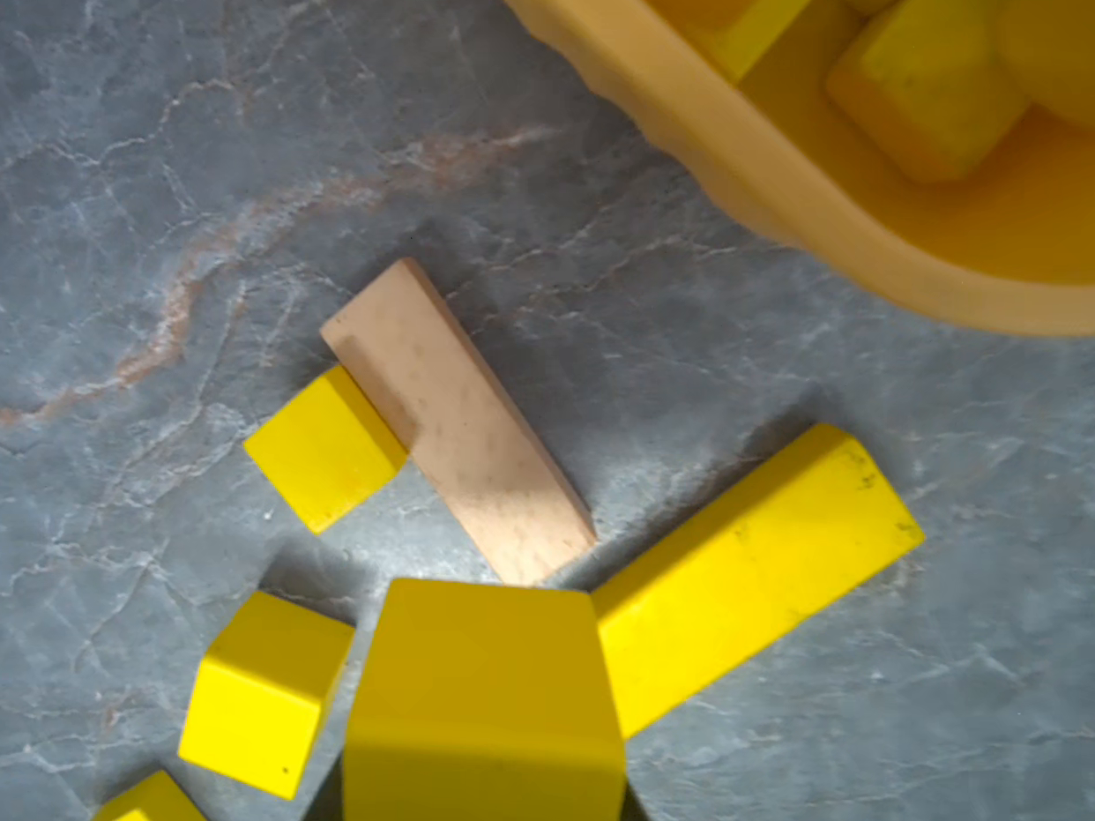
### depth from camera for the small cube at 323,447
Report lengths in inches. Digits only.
5.0

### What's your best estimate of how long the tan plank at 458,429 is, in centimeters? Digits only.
7.5

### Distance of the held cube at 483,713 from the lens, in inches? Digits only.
2.7

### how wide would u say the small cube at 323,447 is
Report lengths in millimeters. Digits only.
27

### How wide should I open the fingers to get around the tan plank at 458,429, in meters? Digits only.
0.026

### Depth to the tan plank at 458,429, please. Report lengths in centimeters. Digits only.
13.4

